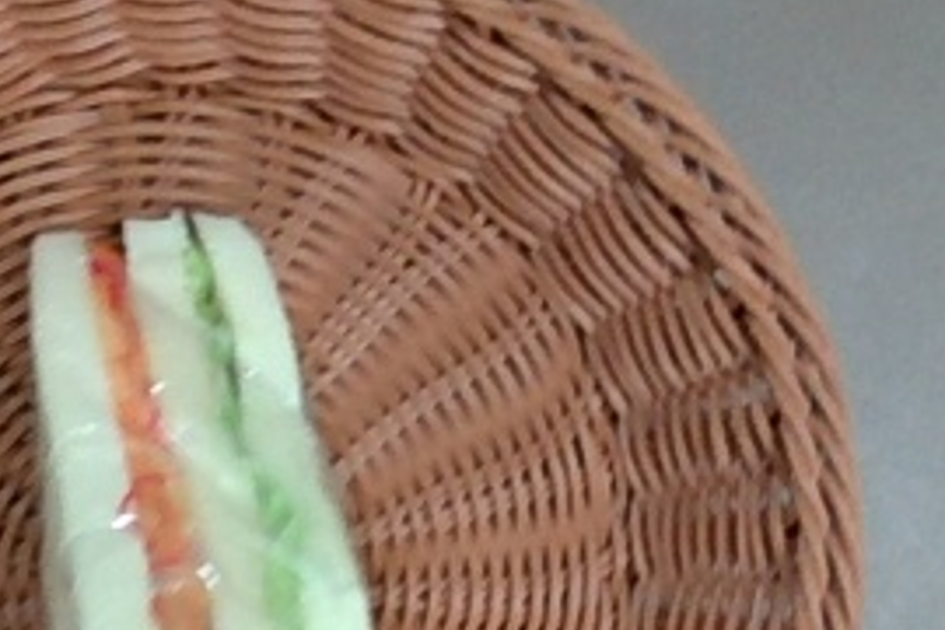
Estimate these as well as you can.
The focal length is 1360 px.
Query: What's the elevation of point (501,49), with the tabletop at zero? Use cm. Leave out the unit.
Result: 4.8
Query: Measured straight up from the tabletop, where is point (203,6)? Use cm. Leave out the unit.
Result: 3.3
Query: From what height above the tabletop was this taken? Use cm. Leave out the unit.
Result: 31.8
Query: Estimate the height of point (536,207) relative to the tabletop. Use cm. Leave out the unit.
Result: 2.4
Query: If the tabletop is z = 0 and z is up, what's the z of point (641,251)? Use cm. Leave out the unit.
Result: 3.9
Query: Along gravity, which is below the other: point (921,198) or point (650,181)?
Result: point (921,198)
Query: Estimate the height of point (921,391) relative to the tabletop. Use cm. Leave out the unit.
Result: 0.0
